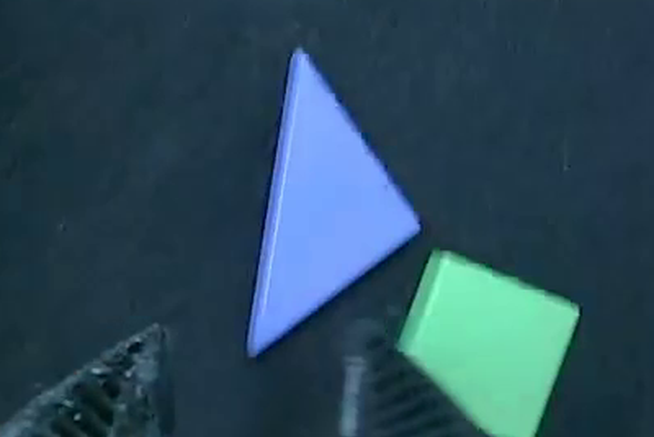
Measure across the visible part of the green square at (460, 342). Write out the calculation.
Physical size ≈ 4.0 cm
Edges: (406, 321), (555, 381)
Size in pixels = √((555 - 406)² + (381 - 321)²) = 161 px
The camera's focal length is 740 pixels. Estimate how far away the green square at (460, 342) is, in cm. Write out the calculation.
Depth = focal length · physical size / size in pixels = 740 · 4.0 / 161 = 18.4 cm
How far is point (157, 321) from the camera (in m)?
0.174
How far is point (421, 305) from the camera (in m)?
0.178
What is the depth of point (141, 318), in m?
0.174
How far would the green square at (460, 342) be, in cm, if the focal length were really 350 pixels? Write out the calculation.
Depth = focal length · physical size / size in pixels = 350 · 4.0 / 161 = 8.7 cm
